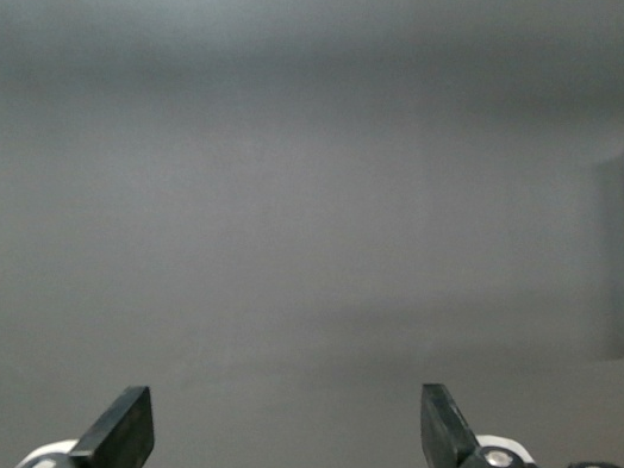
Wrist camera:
1. In this picture, how far from the camera is the point at 594,335 in m?
0.575 meters.
2. So how far away from us is the point at 157,120 in this picture in m?
0.574 meters.
3. Calculate the distance from the point at 157,120 to the point at 476,54. Answer in m.
0.401 meters.
4. Need depth of the point at 370,19 from the camera. Answer in m.
0.565 meters.
5. How far off is the point at 58,78 from whoever took this picture in m?
0.574 meters.
6. Give the 3D distance separating the point at 58,78 and the point at 136,24. Answer in m.
0.117 meters.
